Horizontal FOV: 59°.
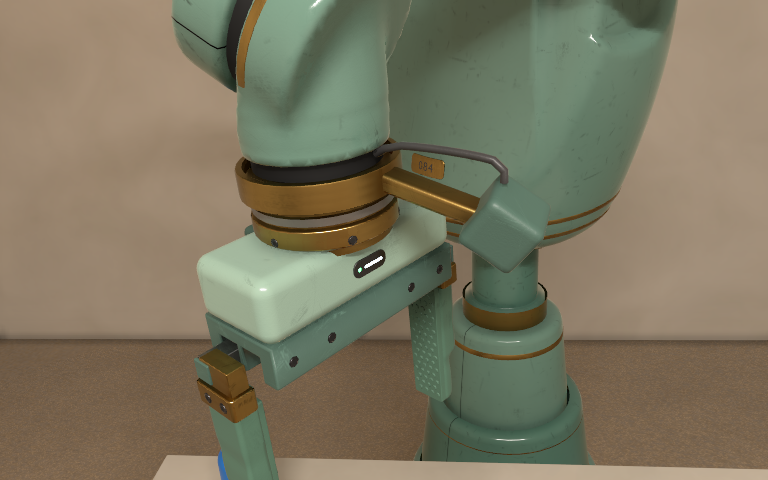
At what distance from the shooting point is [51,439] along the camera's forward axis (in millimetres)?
2140

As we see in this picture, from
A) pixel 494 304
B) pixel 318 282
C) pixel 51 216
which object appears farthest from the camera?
pixel 51 216

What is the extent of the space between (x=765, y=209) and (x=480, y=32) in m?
1.850

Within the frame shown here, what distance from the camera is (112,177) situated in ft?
7.927

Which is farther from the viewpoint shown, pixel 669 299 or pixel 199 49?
pixel 669 299

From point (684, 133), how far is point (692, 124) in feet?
0.115

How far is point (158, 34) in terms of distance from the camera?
2.196m

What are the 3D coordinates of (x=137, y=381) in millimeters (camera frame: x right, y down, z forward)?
(-877, 504, 2410)

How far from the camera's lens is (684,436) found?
1966mm

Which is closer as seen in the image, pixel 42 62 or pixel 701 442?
pixel 701 442

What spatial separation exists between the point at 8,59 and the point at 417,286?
7.976ft

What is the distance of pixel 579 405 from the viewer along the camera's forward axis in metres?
1.045

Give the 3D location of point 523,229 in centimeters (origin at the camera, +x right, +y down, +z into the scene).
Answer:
(4.9, -0.4, 23.7)

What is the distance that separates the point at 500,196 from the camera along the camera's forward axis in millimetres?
239

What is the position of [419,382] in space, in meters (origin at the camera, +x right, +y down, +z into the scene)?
(0.020, 0.082, 0.390)

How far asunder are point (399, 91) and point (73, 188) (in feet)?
6.358

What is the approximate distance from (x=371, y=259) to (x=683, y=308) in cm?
235.6

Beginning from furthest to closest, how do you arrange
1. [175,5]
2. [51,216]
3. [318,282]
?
[51,216]
[318,282]
[175,5]

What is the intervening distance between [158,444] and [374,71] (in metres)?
2.076

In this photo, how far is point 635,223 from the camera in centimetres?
227.6

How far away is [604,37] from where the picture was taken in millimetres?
700

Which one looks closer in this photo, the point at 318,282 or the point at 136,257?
the point at 318,282

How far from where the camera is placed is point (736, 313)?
2.365m
